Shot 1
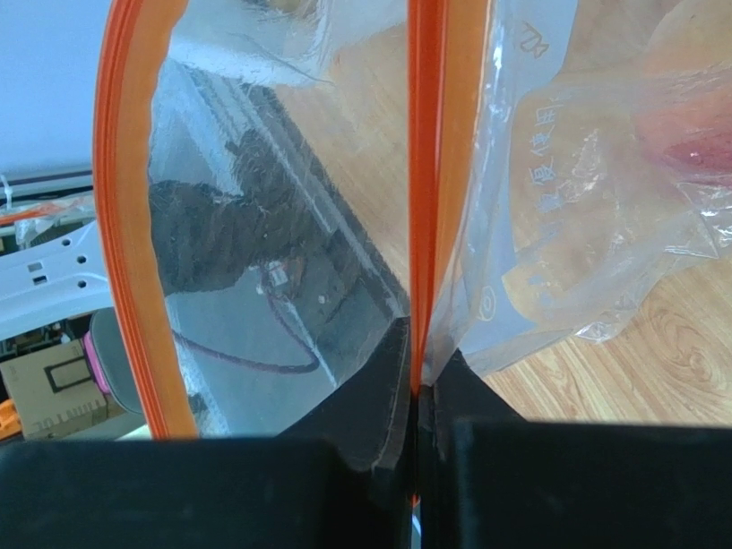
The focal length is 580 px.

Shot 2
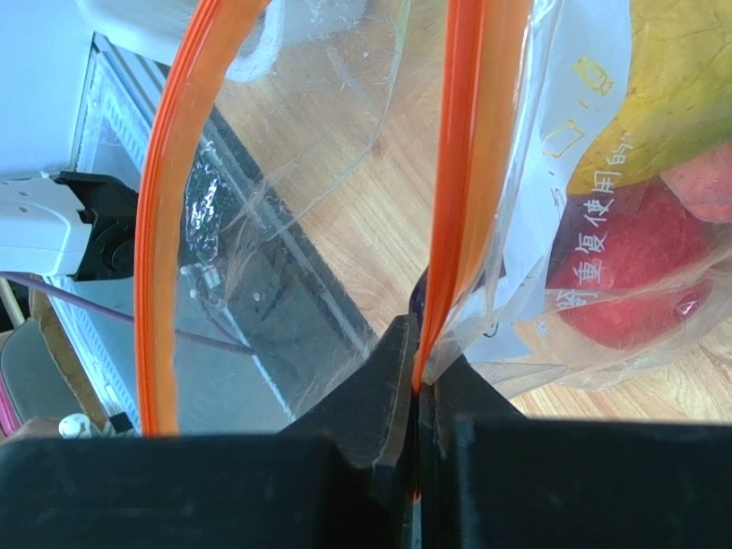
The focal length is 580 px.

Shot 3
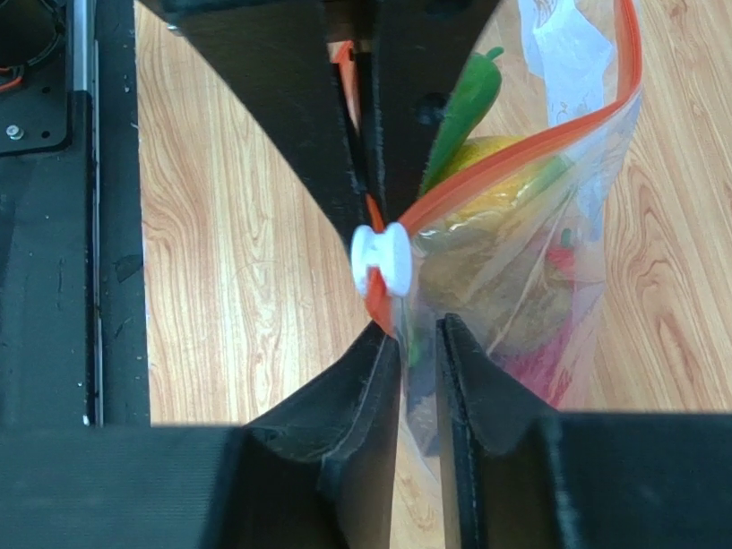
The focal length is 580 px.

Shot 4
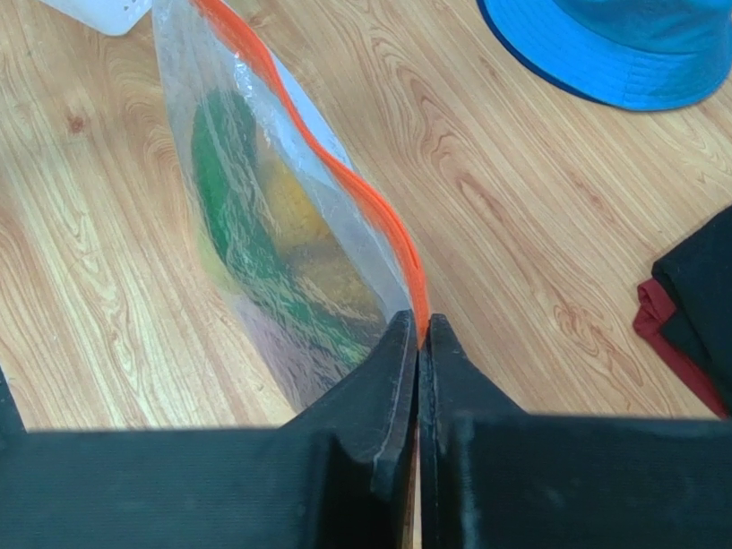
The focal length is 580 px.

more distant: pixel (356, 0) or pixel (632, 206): Pixel (356, 0)
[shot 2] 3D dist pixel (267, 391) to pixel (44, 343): 108 centimetres
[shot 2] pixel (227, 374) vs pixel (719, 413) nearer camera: Pixel (719, 413)
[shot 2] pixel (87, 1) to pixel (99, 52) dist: 26 centimetres
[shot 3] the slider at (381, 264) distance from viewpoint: 13 centimetres
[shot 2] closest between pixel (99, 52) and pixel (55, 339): Pixel (99, 52)
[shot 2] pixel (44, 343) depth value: 145 centimetres
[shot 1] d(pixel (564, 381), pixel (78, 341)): 419 centimetres
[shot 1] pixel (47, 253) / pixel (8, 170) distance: 38 centimetres
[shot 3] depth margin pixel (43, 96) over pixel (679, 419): 43 centimetres
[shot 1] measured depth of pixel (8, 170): 74 centimetres
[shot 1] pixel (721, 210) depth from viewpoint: 24 centimetres
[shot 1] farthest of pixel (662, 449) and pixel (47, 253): Pixel (47, 253)
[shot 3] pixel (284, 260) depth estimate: 42 centimetres
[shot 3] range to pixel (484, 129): 45 centimetres
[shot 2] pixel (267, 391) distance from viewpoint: 60 centimetres
